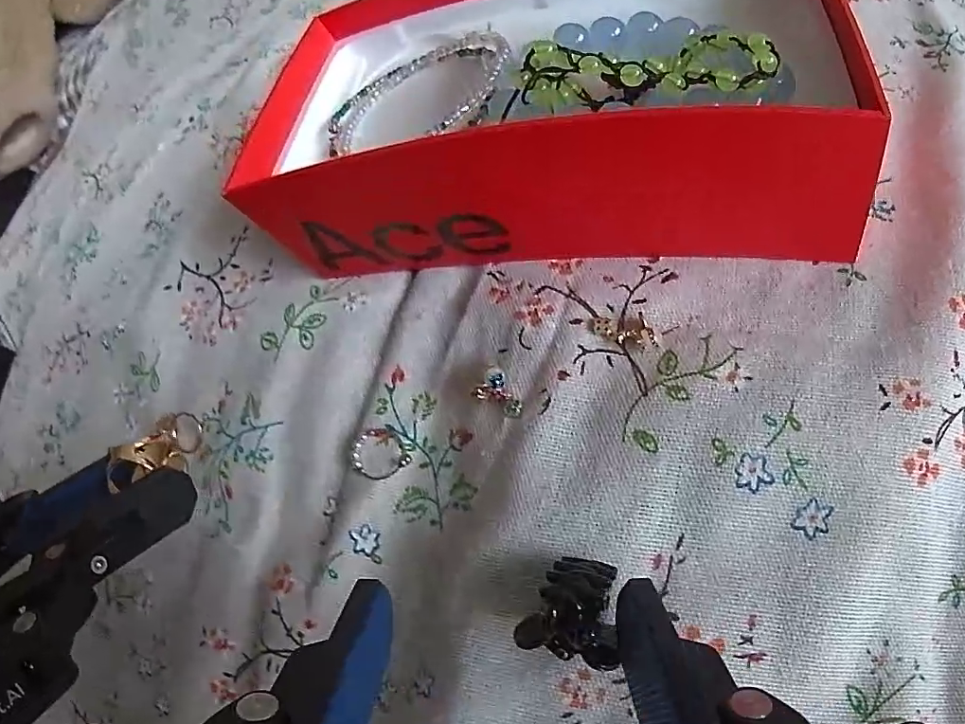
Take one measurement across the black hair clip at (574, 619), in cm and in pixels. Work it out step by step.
Real size ~ 2.3 cm
Endpoints: (563, 659), (592, 559)
Size in the image = sqrt((592 - 563)**2 + (659 - 559)**2) = 104 px
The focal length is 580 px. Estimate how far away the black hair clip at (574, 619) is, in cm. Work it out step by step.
Distance from the camera = focal length * real size / size in the image = 580 * 2.3 / 104 = 12.8 cm
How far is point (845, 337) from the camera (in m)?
0.129
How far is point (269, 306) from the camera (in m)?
0.202
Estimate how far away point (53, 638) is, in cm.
9.4
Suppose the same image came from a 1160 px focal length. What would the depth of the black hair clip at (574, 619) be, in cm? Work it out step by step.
Distance from the camera = focal length * real size / size in the image = 1160 * 2.3 / 104 = 25.7 cm
